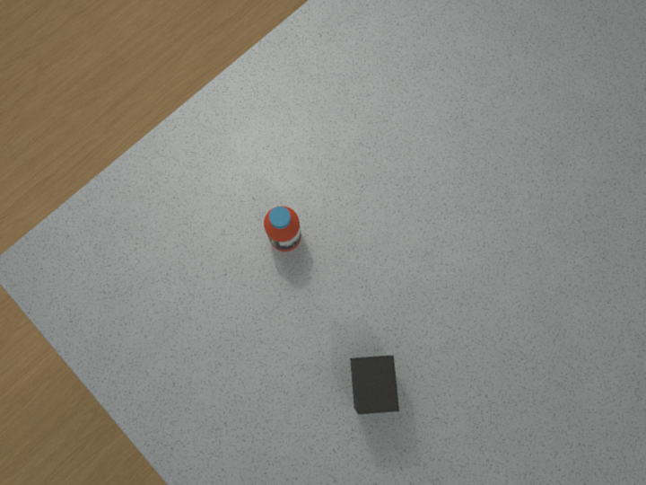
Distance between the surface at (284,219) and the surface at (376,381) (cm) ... 25.9
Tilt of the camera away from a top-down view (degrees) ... 14
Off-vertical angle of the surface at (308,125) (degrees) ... 90
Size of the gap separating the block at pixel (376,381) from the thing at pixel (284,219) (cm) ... 19.6
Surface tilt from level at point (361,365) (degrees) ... 0
